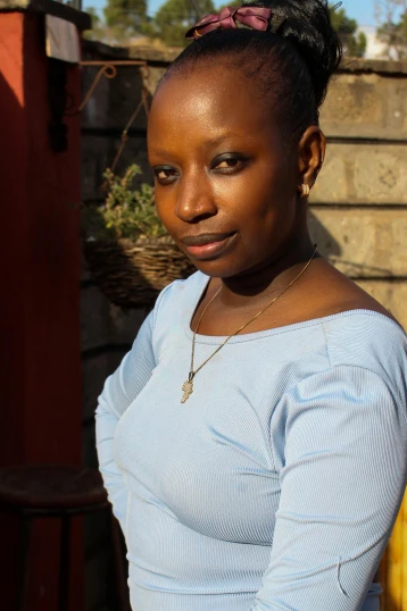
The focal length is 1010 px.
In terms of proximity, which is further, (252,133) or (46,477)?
(46,477)

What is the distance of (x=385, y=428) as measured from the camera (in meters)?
1.09

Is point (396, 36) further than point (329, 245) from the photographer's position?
Yes

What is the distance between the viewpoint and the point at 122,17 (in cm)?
3583

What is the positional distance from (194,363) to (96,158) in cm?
315

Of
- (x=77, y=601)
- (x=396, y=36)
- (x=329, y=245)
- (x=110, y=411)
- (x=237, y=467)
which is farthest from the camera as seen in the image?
(x=396, y=36)

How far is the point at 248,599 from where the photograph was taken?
1.23 m

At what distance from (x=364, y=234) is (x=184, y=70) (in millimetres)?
3808

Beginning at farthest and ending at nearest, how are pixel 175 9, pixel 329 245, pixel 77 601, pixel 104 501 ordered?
pixel 175 9 → pixel 329 245 → pixel 77 601 → pixel 104 501

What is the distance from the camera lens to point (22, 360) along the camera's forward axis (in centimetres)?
356

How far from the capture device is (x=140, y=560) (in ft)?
4.36

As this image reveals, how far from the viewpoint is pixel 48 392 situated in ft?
12.3

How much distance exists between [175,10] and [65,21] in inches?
1309

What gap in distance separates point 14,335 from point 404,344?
2.56 meters

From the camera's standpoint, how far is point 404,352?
1163 millimetres

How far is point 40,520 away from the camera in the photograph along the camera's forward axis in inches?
146

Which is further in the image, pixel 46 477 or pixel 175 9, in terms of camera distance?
pixel 175 9

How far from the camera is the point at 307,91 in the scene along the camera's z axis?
1.30 metres

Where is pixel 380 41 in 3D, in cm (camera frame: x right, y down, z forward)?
(473, -706, 2714)

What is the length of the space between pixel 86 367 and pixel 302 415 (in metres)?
3.19

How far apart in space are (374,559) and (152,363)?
2.14 ft

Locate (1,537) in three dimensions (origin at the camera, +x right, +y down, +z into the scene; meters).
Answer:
(-0.74, 0.85, 3.67)

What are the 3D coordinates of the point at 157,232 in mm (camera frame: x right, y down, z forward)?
(-167, -265, 3663)
